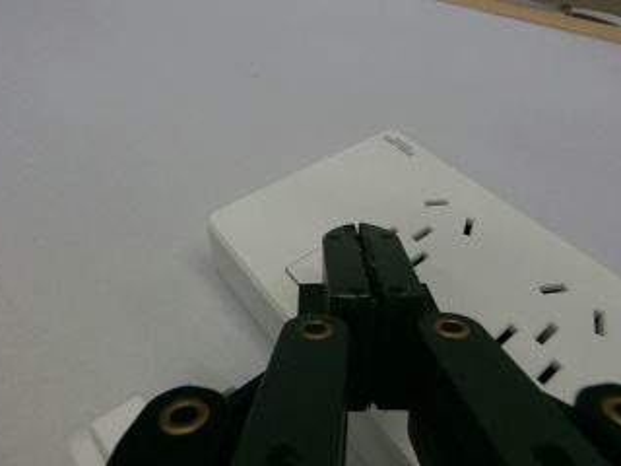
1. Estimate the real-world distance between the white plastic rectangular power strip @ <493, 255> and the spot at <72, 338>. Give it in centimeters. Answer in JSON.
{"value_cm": 13.2}
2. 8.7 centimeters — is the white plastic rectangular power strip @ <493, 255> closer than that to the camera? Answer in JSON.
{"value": false}
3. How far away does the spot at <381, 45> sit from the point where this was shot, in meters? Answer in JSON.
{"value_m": 0.274}
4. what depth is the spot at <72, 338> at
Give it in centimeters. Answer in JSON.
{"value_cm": 13.3}
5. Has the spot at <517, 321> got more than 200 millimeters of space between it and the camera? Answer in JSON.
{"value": false}
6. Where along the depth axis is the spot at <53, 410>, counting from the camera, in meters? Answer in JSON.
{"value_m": 0.118}
